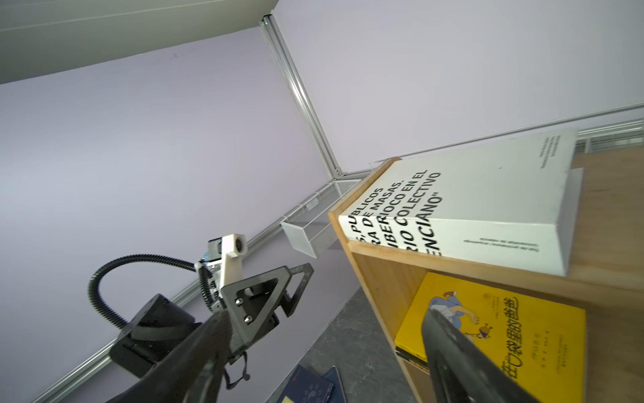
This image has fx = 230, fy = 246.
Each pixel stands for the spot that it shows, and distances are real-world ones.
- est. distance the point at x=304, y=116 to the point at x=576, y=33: 670 mm
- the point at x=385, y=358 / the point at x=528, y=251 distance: 586 mm
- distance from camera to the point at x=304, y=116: 827 mm
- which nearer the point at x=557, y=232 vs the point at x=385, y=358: the point at x=557, y=232
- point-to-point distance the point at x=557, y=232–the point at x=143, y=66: 814 mm
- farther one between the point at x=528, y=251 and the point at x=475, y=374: the point at x=528, y=251
